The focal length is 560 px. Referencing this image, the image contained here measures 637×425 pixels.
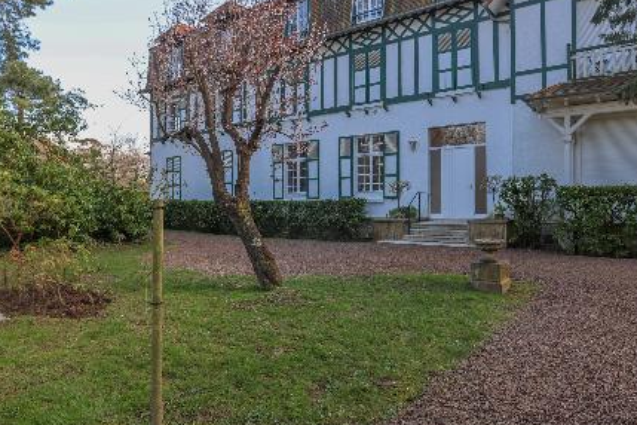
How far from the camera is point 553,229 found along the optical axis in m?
11.6

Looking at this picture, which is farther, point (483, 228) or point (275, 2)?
point (483, 228)

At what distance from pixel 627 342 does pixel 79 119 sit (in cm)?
1568

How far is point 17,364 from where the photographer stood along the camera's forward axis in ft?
15.3

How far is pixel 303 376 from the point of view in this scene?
422cm

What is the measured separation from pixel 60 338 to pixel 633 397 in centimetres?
484

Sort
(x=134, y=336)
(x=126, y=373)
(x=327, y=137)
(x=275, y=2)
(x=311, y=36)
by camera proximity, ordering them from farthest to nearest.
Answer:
1. (x=327, y=137)
2. (x=311, y=36)
3. (x=275, y=2)
4. (x=134, y=336)
5. (x=126, y=373)

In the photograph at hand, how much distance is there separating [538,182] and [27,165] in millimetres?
11845

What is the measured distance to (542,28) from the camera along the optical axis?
1294 cm

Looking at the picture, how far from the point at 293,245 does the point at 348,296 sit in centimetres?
739

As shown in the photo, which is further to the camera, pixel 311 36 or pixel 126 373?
pixel 311 36

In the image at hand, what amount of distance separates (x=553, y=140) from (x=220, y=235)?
34.2 feet

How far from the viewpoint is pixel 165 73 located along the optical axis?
915 centimetres

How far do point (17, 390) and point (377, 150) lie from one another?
44.1ft

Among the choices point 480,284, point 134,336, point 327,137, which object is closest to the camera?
point 134,336

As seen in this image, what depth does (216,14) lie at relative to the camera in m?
8.66

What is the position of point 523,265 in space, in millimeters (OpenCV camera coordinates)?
(3367, 866, 9216)

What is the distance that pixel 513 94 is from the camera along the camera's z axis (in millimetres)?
13418

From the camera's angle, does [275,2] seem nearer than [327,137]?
Yes

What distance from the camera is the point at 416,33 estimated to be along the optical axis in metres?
15.6

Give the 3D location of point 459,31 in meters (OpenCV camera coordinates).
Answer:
(3.68, -4.70, 14.67)

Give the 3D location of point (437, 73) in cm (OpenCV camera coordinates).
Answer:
(320, -373, 1512)

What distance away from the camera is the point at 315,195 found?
18191mm
